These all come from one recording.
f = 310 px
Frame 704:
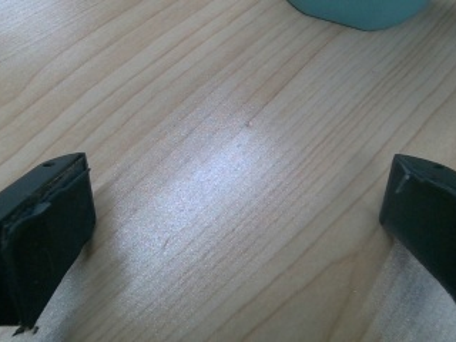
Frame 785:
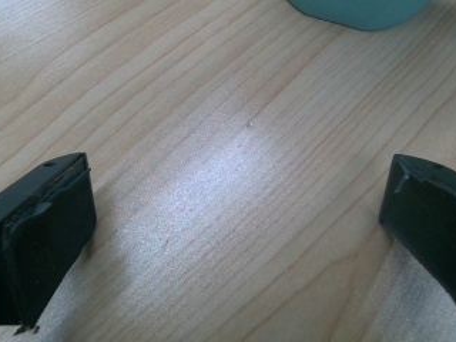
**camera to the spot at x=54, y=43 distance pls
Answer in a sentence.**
Measured from the camera, the spot at x=54, y=43 is 12.3 cm away.

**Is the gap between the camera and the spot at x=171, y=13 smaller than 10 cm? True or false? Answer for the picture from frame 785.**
false

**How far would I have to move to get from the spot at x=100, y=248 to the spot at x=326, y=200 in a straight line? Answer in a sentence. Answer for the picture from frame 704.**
The direct distance between the spot at x=100, y=248 and the spot at x=326, y=200 works out to 7.4 cm.

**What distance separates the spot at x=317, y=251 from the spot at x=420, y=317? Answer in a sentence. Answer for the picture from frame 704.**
The real-world distance between the spot at x=317, y=251 and the spot at x=420, y=317 is approximately 3.3 cm.

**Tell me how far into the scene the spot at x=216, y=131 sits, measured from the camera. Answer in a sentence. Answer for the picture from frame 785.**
The scene depth at the spot at x=216, y=131 is 11.1 cm.

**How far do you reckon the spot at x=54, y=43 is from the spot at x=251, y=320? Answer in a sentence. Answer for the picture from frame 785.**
The distance of the spot at x=54, y=43 from the spot at x=251, y=320 is about 12.8 cm.

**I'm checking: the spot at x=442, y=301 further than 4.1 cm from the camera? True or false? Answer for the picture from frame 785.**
true

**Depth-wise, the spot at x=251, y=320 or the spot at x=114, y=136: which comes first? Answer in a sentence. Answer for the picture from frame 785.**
Of the spot at x=251, y=320 and the spot at x=114, y=136, nearest the camera position is the spot at x=251, y=320.

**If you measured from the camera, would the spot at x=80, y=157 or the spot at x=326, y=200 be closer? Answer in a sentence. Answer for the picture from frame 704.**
Comparing how far the spot at x=80, y=157 and the spot at x=326, y=200 are from the camera, the nearer is the spot at x=80, y=157.

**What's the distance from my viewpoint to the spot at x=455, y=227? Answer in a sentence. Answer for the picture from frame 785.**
The camera sees the spot at x=455, y=227 at a depth of 6.6 cm.

